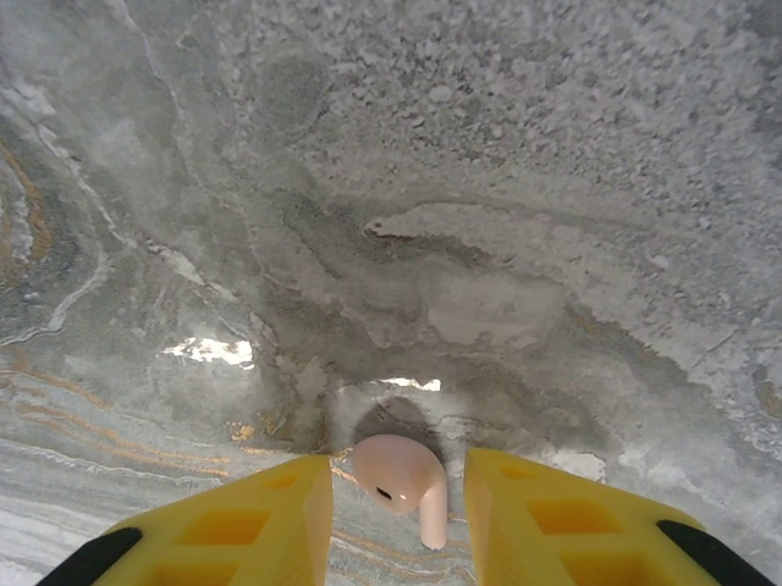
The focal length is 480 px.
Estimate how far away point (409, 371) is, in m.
0.093
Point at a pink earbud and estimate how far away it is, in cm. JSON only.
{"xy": [400, 473], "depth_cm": 9.3}
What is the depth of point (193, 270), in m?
0.085
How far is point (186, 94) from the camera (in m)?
0.074
